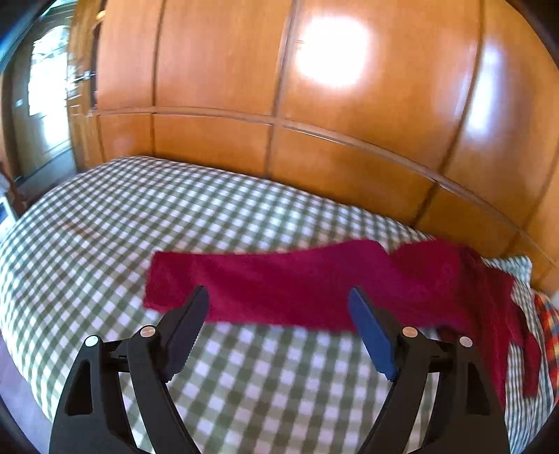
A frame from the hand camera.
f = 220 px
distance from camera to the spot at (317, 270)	295 millimeters.
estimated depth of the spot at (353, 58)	281 millimeters.
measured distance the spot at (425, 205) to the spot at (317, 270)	348 millimeters.
